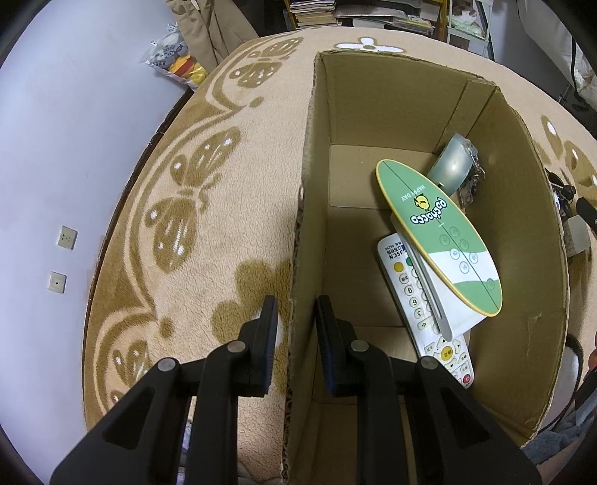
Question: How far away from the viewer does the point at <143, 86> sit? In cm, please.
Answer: About 71.9 cm.

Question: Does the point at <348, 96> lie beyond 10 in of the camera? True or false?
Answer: False.

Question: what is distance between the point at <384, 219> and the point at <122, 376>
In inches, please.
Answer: About 15.2 in.

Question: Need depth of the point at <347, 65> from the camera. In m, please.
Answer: About 0.122 m.

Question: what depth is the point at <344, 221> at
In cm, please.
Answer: About 19.1 cm.

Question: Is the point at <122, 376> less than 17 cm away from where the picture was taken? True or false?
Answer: False.

